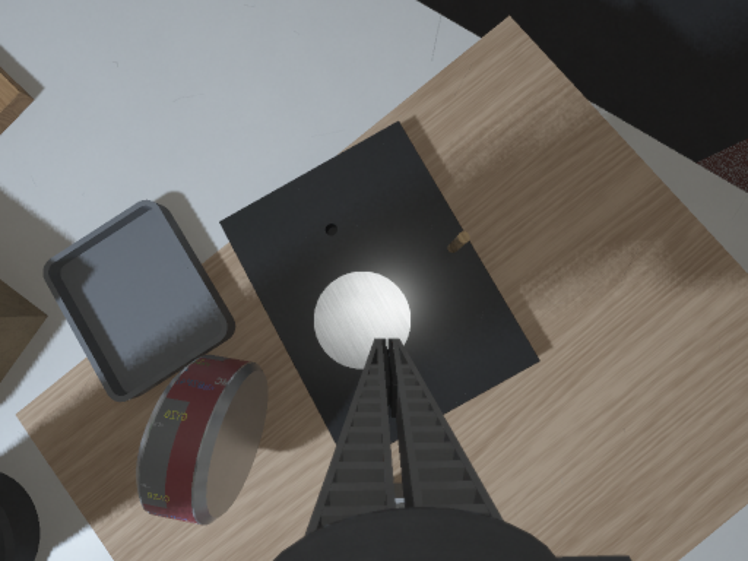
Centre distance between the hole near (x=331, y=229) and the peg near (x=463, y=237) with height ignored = 8.2cm
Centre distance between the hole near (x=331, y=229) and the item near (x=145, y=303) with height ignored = 14.2cm
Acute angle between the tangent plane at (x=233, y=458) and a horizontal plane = 90 deg
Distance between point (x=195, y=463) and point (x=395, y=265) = 15.4cm
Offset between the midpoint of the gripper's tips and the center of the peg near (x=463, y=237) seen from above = 7.3cm
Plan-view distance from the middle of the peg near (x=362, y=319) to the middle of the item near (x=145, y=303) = 15.9cm
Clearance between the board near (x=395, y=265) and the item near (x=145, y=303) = 2.6cm
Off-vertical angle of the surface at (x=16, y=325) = 0 deg
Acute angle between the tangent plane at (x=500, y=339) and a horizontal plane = 0 deg
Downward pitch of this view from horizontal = 85 deg
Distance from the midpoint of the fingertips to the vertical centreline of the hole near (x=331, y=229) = 8.1cm
